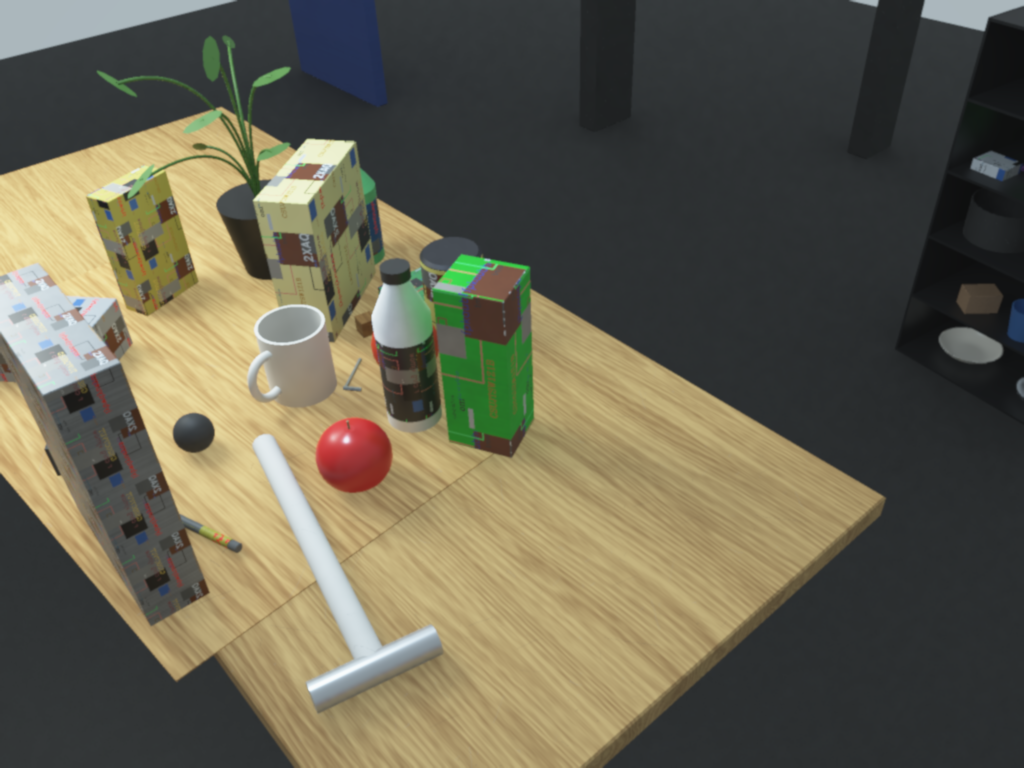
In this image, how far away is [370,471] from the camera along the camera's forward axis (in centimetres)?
88.3

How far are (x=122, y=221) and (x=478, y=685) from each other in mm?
726

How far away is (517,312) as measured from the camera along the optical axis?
86.9 cm

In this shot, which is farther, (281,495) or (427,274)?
(427,274)

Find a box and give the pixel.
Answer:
[486,353]

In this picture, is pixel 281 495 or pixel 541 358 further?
pixel 541 358

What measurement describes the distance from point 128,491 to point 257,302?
0.52 meters

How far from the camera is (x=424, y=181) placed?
3457 millimetres

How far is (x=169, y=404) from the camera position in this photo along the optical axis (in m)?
1.04

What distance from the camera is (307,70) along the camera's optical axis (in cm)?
438.7

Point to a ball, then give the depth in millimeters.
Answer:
(193, 432), 949 millimeters

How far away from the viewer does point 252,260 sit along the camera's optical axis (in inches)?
48.16

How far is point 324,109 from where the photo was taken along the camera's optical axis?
4.05 meters

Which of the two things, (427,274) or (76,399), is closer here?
(76,399)

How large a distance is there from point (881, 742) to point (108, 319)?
1466mm

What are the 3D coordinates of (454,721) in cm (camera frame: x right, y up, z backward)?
(-4.6, -26.7, -72.1)

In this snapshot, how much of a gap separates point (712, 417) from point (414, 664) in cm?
43.2

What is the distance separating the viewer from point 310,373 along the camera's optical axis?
39.59 inches

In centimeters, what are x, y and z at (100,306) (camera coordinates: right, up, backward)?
(-49.0, 9.2, -108.4)
